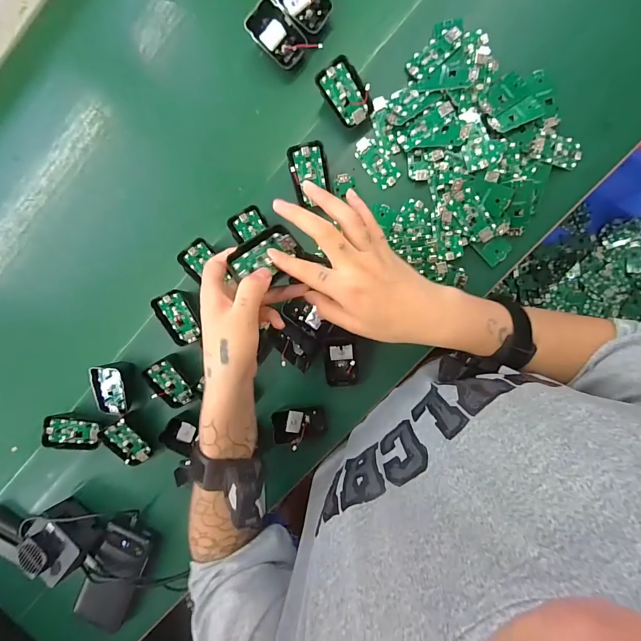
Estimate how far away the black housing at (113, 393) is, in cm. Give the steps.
Edge pixels: (111, 363), (111, 415)
Physical span ≈ 6.9 cm
Span in the image = 415 - 363 = 52 px
Focal length ≈ 350 px
Depth = focal length × physical span / span in the image = 350 × 6.9 / 52 = 46.4 cm
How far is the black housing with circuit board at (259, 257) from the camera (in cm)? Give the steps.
Edge pixels: (234, 279), (293, 237)
Physical span ≈ 6.7 cm
Span in the image = √((293 - 234)² + (279 - 237)²) = 72 px
Depth = focal length × physical span / span in the image = 350 × 6.7 / 72 = 32.6 cm
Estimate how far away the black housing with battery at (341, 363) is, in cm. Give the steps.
Edge pixels: (341, 339), (341, 387)
Physical span ≈ 5.9 cm
Span in the image = 387 - 339 = 48 px
Depth = focal length × physical span / span in the image = 350 × 5.9 / 48 = 43.0 cm
